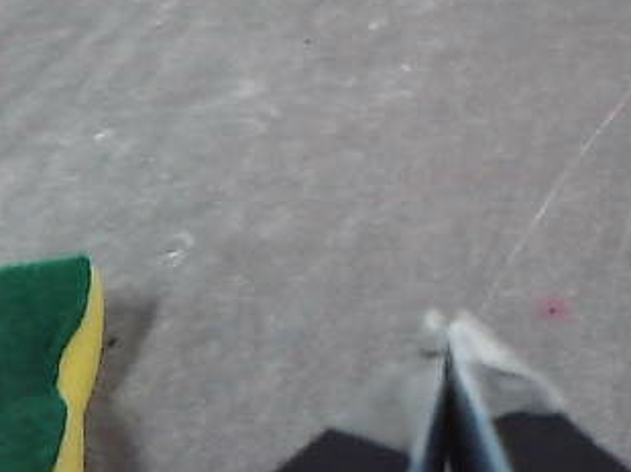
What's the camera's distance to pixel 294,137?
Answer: ~17.4 inches
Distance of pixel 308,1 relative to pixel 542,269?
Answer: ~12.3 inches
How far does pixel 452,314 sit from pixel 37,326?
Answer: ~5.4 inches
